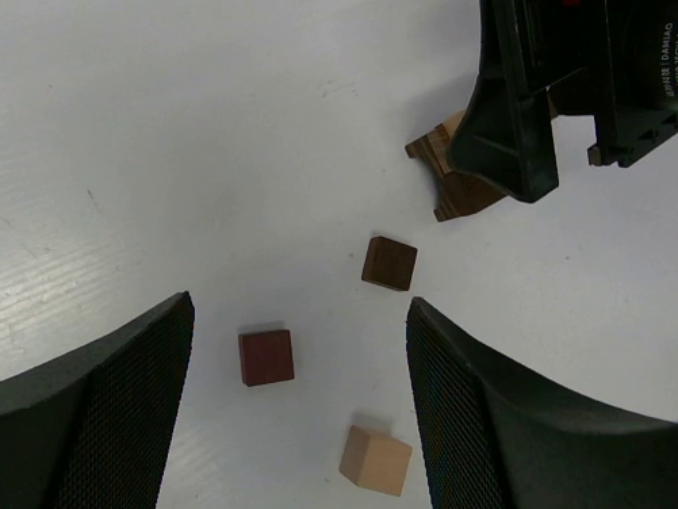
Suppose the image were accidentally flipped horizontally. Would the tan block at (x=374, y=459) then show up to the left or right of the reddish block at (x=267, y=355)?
Left

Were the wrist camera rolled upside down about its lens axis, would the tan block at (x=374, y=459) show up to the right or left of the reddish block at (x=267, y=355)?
Left

